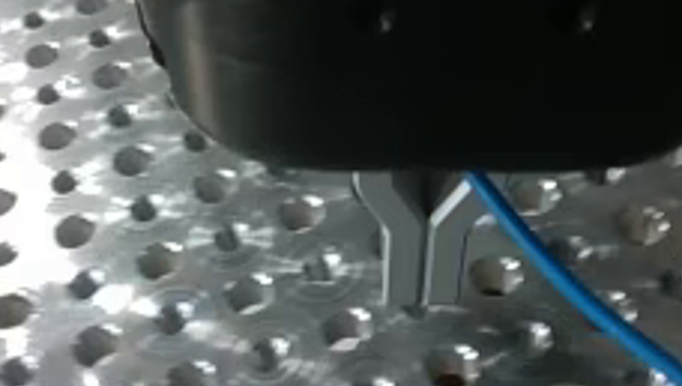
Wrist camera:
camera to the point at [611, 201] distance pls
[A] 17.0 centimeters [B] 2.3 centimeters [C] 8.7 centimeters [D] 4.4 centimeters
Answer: [A]
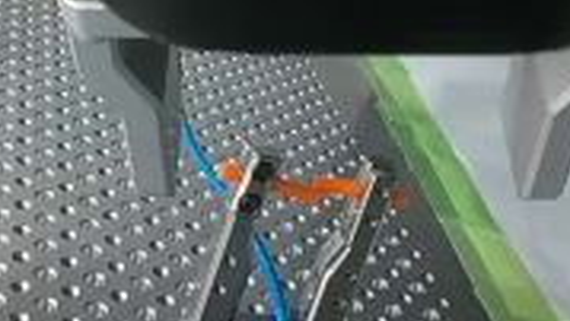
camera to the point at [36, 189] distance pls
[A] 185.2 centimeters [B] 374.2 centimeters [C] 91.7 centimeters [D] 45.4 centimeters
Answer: [D]
